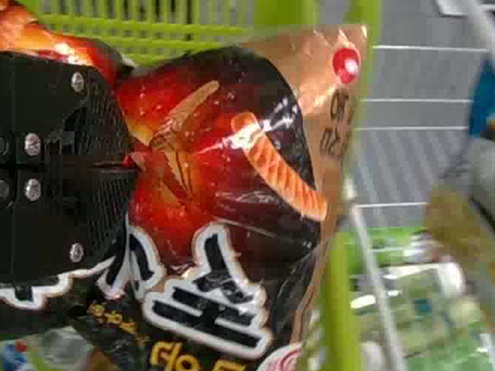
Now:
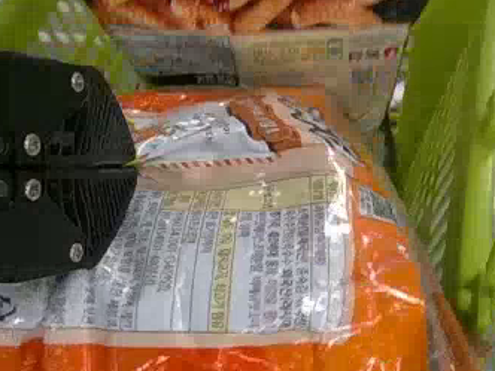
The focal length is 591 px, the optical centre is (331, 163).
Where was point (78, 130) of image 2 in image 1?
on the gripper
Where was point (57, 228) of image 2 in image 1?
on the gripper
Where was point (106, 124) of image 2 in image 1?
on the gripper
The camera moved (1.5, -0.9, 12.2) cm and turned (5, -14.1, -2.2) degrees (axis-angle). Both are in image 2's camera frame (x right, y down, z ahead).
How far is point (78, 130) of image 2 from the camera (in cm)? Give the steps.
Match in image 1: it moves with the camera, so can't triangulate
Depth: about 15.0 cm
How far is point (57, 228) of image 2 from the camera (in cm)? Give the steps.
Match in image 1: it moves with the camera, so can't triangulate
Depth: about 13.7 cm
